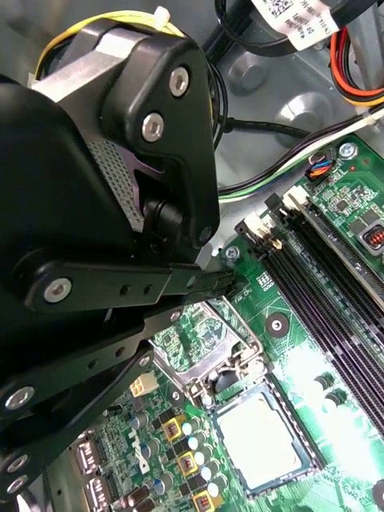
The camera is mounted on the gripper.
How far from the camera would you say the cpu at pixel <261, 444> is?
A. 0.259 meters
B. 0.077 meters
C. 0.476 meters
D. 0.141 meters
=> D.
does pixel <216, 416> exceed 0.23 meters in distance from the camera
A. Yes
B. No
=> B.
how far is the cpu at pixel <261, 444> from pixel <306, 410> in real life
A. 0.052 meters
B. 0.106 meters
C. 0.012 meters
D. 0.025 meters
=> D.
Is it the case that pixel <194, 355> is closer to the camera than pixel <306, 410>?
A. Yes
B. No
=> B.
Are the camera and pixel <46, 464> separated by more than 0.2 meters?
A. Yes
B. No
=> B.
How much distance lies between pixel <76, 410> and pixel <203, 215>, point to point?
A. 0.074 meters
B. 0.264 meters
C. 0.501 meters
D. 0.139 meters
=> A.
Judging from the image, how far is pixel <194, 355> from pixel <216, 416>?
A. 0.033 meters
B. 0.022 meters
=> A.
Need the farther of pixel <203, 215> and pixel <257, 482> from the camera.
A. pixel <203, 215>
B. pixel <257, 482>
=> B.
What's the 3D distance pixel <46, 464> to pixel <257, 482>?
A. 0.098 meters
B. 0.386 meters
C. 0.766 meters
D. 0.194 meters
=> A.
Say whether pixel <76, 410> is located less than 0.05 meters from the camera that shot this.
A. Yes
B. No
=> B.
